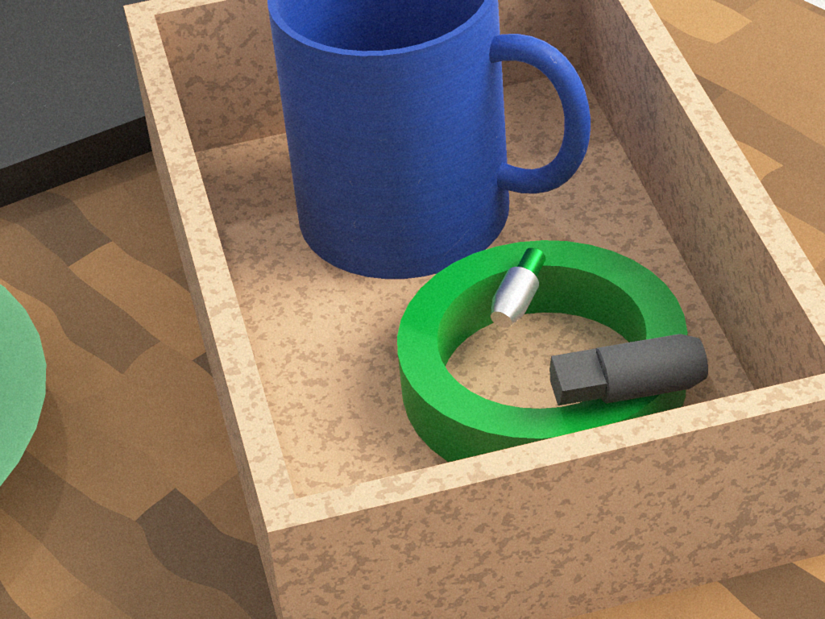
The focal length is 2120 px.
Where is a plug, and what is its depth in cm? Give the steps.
Position in the image: (517, 288)
Opposite edges: (503, 279), (533, 295)
Span in the image = sqrt((533 - 503)^2 + (295 - 279)^2) = 34 px
Physical span ≈ 1.3 cm
Depth = focal length * physical span / span in the image = 2120 * 1.3 / 34 = 81.1 cm
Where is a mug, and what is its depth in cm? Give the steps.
Position in the image: (408, 128)
Opposite edges: (287, 139), (589, 139)
Span in the image = 589 - 287 = 302 px
Physical span ≈ 11.6 cm
Depth = focal length * physical span / span in the image = 2120 * 11.6 / 302 = 81.4 cm
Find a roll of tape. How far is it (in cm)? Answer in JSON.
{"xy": [560, 290], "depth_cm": 80.6}
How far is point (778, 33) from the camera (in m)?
0.944
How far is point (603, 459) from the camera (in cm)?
66.1
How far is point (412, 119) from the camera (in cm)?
78.4
